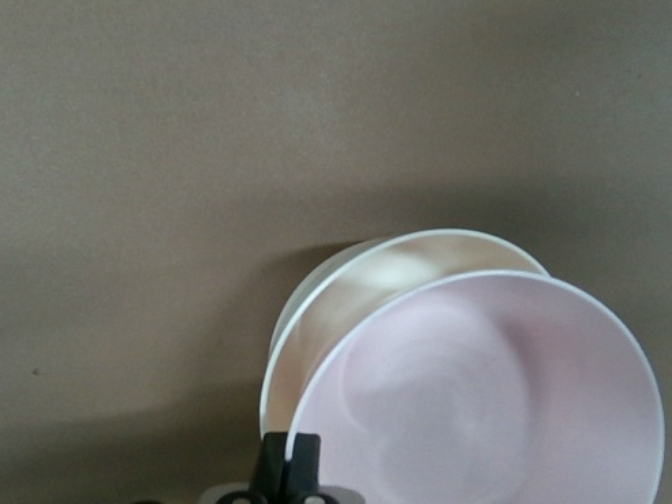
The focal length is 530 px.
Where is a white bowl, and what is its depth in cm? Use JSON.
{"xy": [491, 402], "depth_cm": 18.9}
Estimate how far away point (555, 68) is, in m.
0.223
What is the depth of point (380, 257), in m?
0.191
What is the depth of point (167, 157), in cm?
19.2
